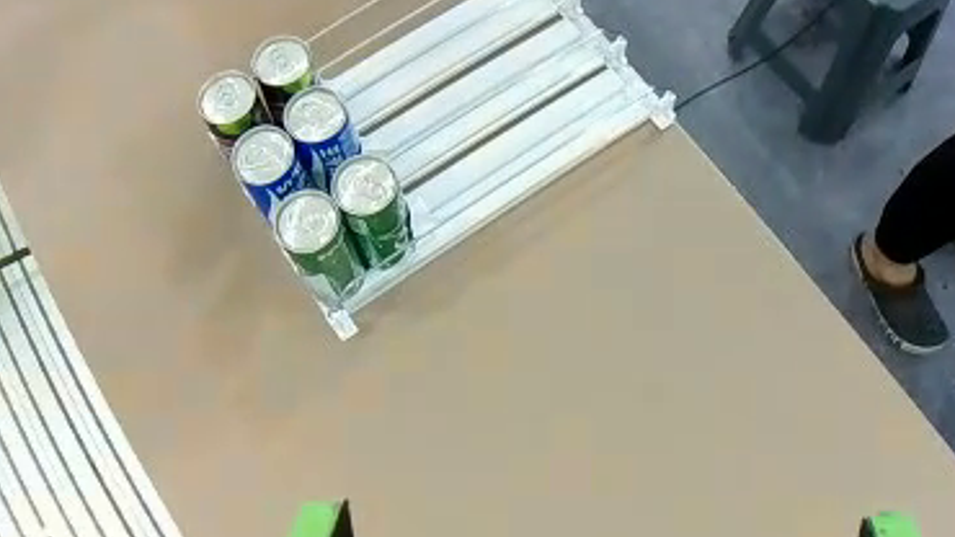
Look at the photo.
The real width of the green can @ column 365, row 189 is roughly 48mm.
The green can @ column 365, row 189 sits 699mm from the camera.
